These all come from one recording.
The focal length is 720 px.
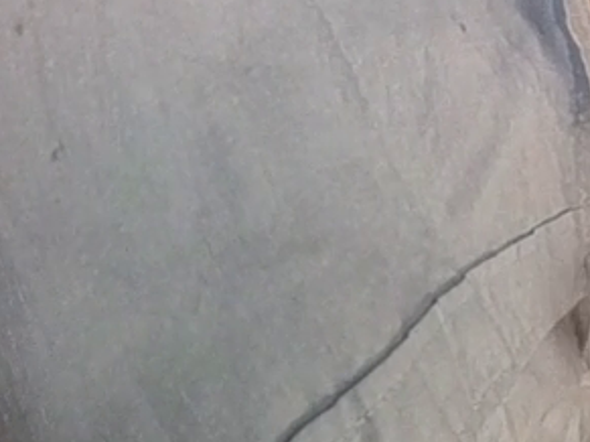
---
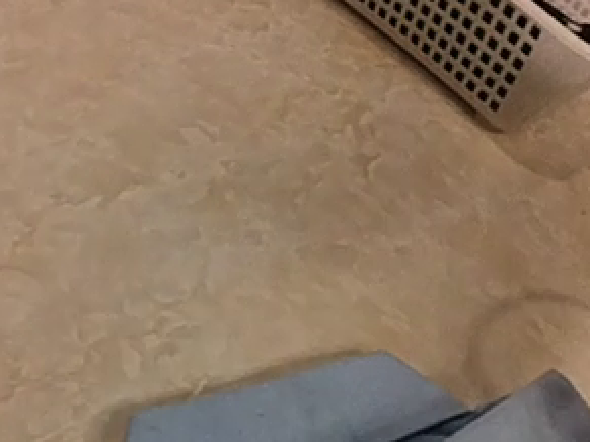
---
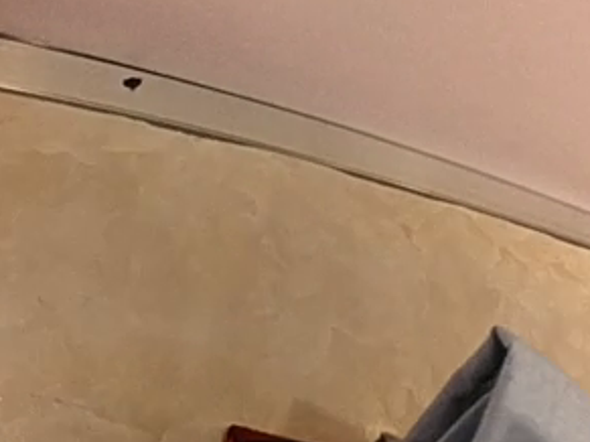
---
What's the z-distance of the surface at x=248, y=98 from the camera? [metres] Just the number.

0.277

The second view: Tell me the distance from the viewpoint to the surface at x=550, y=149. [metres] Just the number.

0.502

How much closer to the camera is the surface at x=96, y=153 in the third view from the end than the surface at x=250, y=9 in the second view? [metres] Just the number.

0.380

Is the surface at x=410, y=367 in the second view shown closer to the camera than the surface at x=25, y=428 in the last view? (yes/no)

no

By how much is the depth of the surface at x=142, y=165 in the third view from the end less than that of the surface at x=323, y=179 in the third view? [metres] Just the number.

0.155

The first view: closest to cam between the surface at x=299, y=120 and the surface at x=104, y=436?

surface at x=104, y=436

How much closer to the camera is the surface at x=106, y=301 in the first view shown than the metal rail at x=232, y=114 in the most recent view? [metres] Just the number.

0.167

